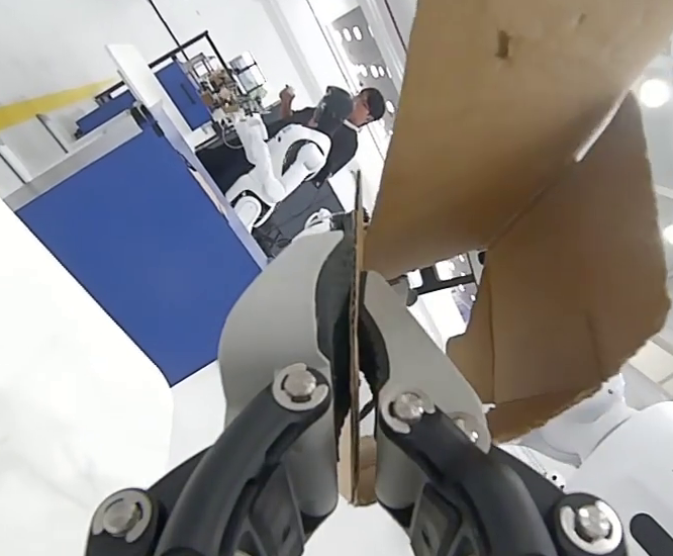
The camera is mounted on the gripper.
- the spot at (133, 85) distance to camera: 6.3 ft.
- distance from camera to the spot at (46, 15): 12.3 ft.
- the spot at (178, 89) camera range: 9.8 ft.
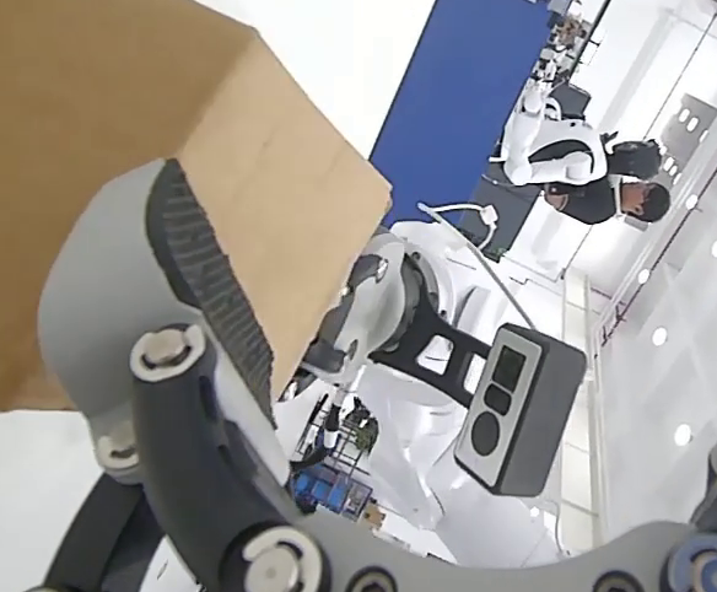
- the spot at (189, 372) distance to camera: 0.3 ft.
- distance from camera to the spot at (236, 36): 0.4 ft.
- the spot at (685, 48) camera range: 24.0 ft.
